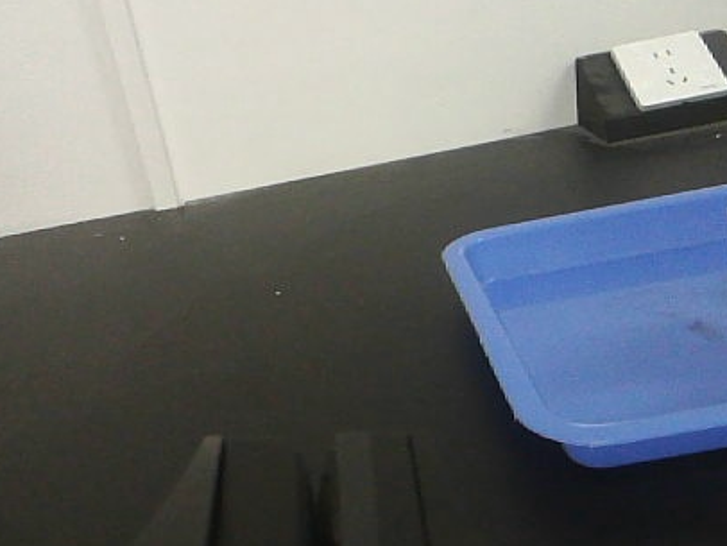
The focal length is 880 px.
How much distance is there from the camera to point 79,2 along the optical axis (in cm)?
82.7

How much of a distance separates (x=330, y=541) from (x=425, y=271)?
1.797 feet

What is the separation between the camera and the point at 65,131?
0.869 m

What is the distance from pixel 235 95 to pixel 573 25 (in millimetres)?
339

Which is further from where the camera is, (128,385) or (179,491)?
(128,385)

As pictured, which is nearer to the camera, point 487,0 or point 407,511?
point 407,511

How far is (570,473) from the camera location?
0.400 m

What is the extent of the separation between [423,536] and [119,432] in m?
0.439

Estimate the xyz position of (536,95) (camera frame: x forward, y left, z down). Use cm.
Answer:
(90.4, -17.4, -17.9)

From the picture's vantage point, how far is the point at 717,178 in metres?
0.713

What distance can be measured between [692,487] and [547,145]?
0.529 metres

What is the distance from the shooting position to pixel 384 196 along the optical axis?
0.810m

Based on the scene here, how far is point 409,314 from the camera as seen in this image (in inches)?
22.68

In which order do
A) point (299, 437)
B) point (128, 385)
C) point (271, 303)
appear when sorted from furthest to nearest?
point (271, 303) > point (128, 385) > point (299, 437)

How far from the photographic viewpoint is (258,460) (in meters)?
0.107

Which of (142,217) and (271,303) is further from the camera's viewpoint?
(142,217)

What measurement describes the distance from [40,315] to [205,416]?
0.250 meters

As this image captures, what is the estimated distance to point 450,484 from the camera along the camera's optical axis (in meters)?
0.407

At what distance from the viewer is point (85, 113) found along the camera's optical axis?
86.4 centimetres

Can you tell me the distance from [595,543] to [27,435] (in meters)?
0.331

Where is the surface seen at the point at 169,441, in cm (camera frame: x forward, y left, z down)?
(48.5, 10.7, 9.3)

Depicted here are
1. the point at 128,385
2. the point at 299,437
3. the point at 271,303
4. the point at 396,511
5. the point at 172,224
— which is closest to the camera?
the point at 396,511

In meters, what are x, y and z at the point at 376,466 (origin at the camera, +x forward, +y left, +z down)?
(0.103, -0.002, 0.023)
